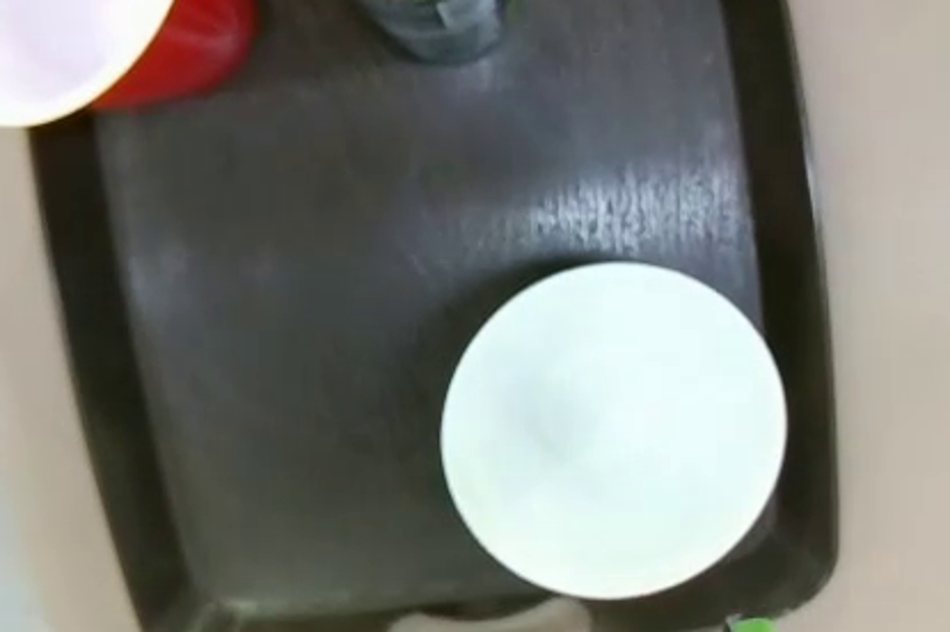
The actual distance between the tray located at (x=285, y=248) and the white bowl located at (x=614, y=404) is close to 13.3 centimetres.
Seen from the camera, of the white bowl located at (x=614, y=404) and the tray located at (x=285, y=248) the further one is the tray.
Width-wise, the white bowl located at (x=614, y=404) comes in at 10.9 centimetres.
